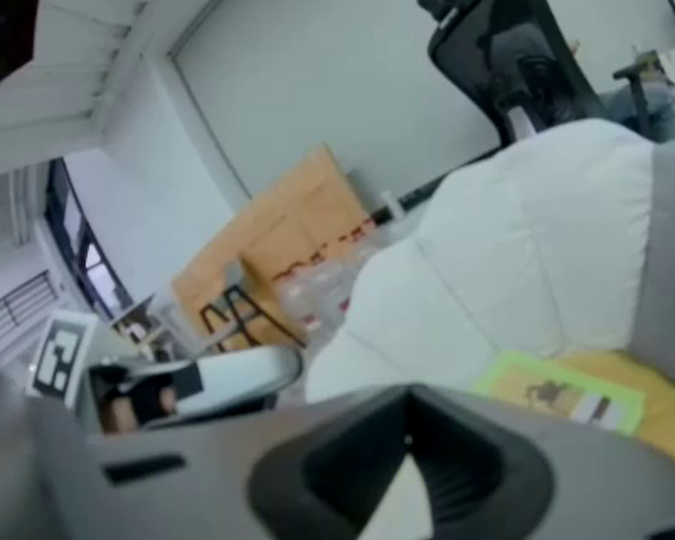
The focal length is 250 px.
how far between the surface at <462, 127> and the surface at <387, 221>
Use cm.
~72.8 centimeters

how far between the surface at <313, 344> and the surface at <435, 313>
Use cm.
~125.0 centimeters

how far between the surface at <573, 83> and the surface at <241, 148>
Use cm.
~196.6 centimeters

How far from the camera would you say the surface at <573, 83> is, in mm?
~391 millimeters

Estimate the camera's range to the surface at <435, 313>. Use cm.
~42.8 centimeters

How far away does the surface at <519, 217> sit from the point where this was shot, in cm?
~32.5 centimeters

